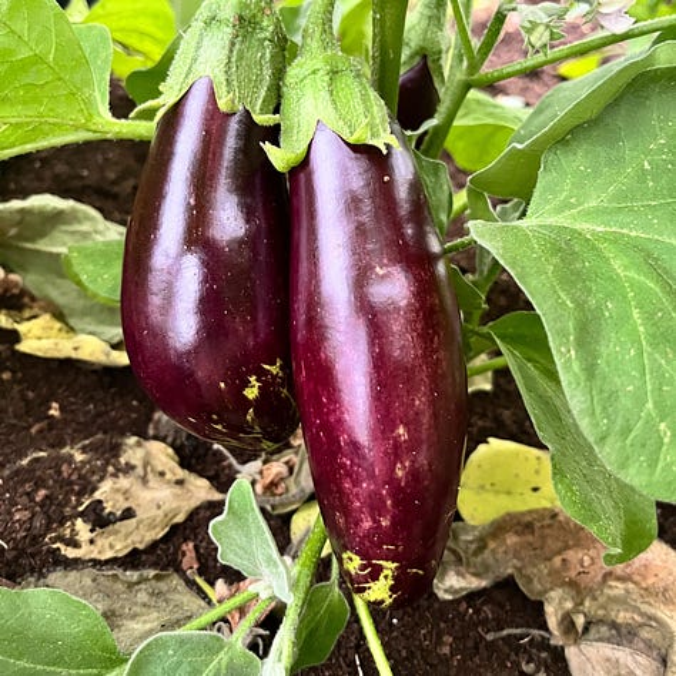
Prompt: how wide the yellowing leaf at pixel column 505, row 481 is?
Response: 0.050 metres

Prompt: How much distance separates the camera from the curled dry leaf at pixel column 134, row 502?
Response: 0.766 metres

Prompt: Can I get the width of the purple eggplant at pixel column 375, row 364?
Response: 0.063 metres

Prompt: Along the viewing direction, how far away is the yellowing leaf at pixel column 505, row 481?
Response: 0.789 metres

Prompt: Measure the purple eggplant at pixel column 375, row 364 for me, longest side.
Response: 0.170 metres

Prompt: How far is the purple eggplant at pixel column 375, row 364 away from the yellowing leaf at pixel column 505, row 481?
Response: 0.241 metres

